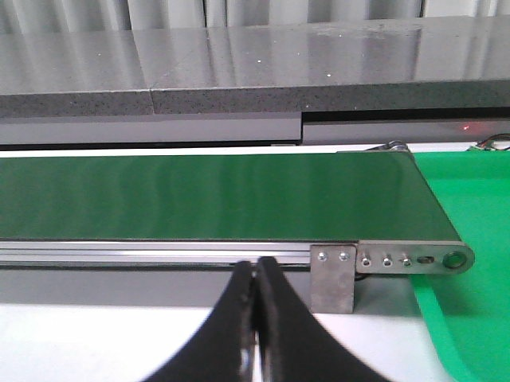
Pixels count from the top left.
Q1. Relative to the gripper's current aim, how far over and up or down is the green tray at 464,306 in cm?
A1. 16.4 cm right, 13.2 cm down.

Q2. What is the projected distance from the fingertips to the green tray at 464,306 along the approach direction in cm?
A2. 16.2 cm.

